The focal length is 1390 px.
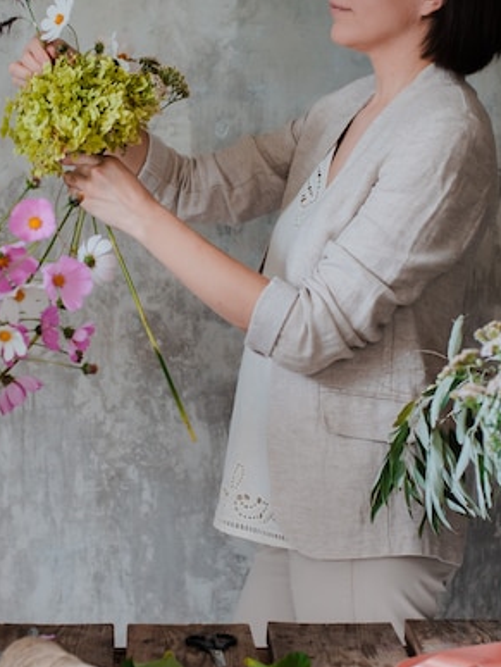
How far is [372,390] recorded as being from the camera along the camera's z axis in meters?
2.44

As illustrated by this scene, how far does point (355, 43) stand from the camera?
2.59m

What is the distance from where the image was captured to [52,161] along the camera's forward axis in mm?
2180

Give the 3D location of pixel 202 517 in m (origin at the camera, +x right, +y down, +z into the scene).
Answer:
(-0.11, 0.41, 3.11)

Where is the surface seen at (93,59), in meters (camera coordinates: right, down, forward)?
(-0.25, -0.43, 2.15)

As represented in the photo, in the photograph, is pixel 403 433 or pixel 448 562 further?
pixel 448 562

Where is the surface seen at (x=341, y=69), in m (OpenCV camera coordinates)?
(0.20, -0.57, 3.01)

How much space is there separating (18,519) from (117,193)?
1.01m

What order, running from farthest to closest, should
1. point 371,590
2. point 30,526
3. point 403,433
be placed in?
point 30,526
point 371,590
point 403,433

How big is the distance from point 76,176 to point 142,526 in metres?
0.99

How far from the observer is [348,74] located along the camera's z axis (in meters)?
3.01

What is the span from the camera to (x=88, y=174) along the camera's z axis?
7.86ft

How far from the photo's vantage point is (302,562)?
2.49 metres

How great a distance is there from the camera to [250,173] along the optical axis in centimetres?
287

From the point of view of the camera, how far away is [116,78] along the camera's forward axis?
2.14 meters

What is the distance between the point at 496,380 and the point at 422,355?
2.86 feet

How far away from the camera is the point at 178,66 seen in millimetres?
3001

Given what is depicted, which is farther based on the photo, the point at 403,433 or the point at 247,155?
the point at 247,155

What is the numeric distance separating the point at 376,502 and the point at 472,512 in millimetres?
219

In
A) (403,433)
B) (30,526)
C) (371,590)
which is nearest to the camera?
(403,433)

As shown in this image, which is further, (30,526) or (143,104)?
(30,526)

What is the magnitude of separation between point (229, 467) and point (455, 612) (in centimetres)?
79

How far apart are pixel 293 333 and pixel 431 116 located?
1.48 ft
